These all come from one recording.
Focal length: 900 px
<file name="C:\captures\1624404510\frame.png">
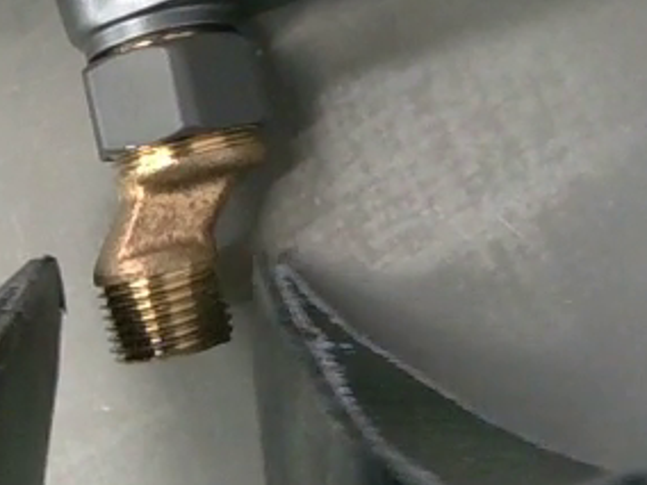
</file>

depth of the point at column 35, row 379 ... 11.5 cm.
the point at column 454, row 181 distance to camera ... 14.6 cm.
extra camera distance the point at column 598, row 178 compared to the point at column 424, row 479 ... 7.0 cm.
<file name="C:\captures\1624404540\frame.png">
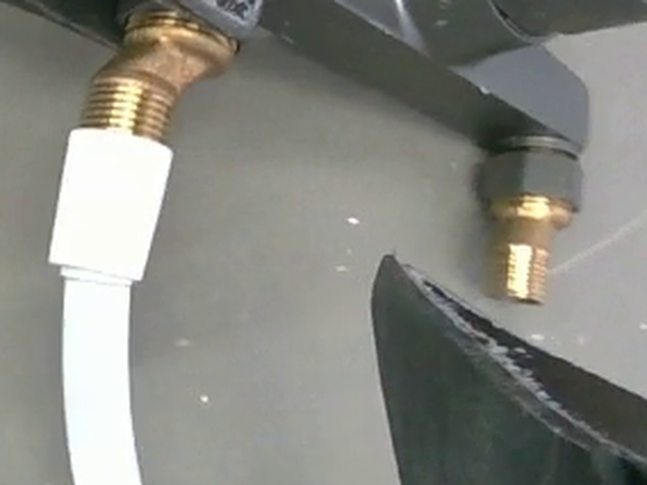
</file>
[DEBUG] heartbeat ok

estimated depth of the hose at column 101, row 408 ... 17.6 cm.
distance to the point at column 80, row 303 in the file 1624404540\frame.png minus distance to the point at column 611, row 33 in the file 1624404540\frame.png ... -17.1 cm.
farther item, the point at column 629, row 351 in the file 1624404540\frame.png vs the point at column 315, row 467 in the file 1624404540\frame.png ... The point at column 629, row 351 in the file 1624404540\frame.png.
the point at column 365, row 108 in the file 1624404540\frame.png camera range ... 29.2 cm.
